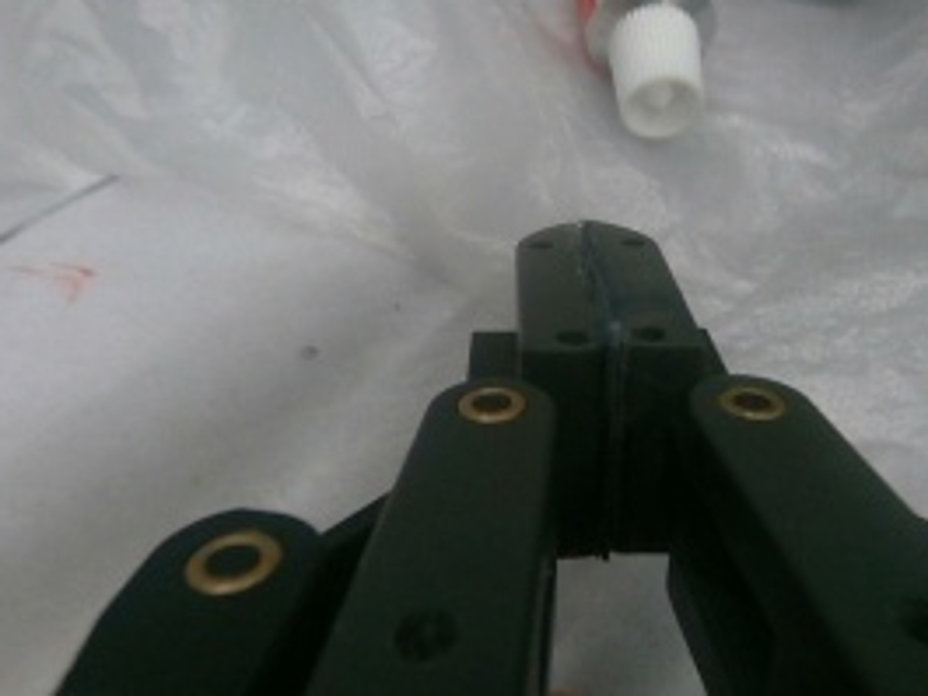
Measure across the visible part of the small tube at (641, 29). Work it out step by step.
Actual size ≈ 2.1 cm
Edges: (586, 29), (712, 29)
Size in pixels = 712 − 586 = 126 px
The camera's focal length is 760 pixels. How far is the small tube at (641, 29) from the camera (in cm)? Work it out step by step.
Depth = focal length × actual size ÷ size in pixels = 760 × 2.1 ÷ 126 = 12.7 cm
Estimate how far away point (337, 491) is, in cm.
10.1
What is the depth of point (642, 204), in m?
0.124
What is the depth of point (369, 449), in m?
0.104
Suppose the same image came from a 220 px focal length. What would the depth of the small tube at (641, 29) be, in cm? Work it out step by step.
Depth = focal length × actual size ÷ size in pixels = 220 × 2.1 ÷ 126 = 3.7 cm
